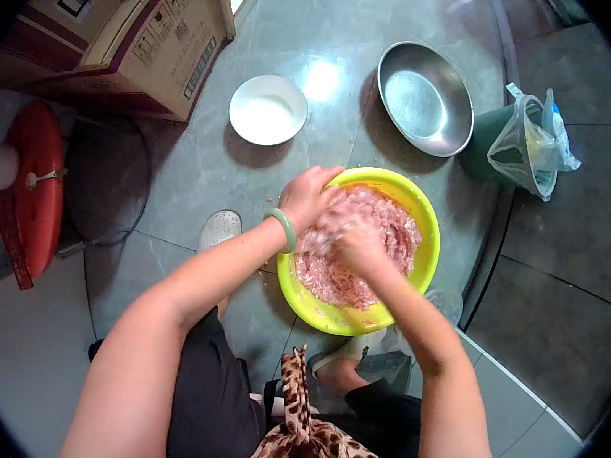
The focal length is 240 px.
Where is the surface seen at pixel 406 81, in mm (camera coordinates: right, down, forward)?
(275, -400, 501)

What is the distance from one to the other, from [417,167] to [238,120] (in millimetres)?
454

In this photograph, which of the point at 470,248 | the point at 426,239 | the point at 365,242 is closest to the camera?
the point at 365,242

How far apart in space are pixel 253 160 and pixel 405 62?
466mm

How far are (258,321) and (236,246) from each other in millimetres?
364

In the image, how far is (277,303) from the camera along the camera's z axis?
56.8cm

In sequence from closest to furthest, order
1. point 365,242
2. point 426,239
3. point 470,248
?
point 365,242 → point 426,239 → point 470,248

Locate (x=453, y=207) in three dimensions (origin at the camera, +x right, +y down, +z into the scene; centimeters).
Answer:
(44.5, -6.4, 60.4)

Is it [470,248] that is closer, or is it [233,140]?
[233,140]

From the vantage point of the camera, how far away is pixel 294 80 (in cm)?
46.8

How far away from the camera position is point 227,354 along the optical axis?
0.277m

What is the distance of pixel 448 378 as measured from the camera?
209mm

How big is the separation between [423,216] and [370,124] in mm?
253

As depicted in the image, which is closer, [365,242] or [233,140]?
[365,242]

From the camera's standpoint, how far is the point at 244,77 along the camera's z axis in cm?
44.5

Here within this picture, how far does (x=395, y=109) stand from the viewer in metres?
0.516

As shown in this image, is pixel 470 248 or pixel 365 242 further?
pixel 470 248

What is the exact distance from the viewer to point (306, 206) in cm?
35.7

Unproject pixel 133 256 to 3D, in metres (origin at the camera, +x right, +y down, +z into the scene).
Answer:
(-0.435, 0.072, 0.474)

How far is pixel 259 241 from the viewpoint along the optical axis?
12.10 inches

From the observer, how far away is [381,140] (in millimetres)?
532

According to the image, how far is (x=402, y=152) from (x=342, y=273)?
13.39 inches

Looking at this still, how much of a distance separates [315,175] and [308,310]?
0.856ft
